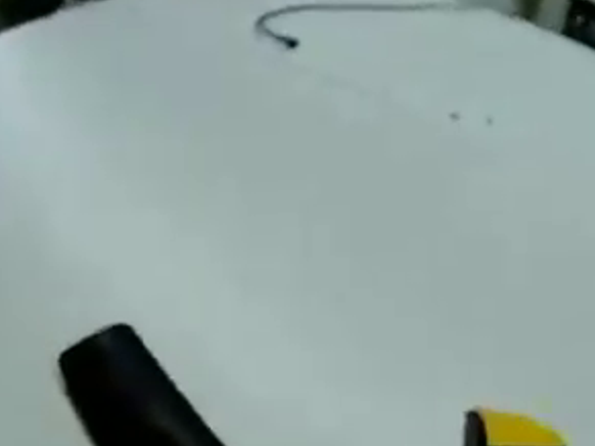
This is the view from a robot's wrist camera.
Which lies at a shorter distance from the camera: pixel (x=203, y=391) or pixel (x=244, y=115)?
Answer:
Pixel (x=203, y=391)
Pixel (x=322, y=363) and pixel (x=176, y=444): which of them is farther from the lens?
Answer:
Pixel (x=322, y=363)
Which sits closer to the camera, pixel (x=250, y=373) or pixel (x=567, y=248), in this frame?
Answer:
Pixel (x=250, y=373)
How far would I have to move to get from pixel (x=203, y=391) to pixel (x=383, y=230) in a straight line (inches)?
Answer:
5.3 in
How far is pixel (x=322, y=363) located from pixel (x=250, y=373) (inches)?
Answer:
1.2 in
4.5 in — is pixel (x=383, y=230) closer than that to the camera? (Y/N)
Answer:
N
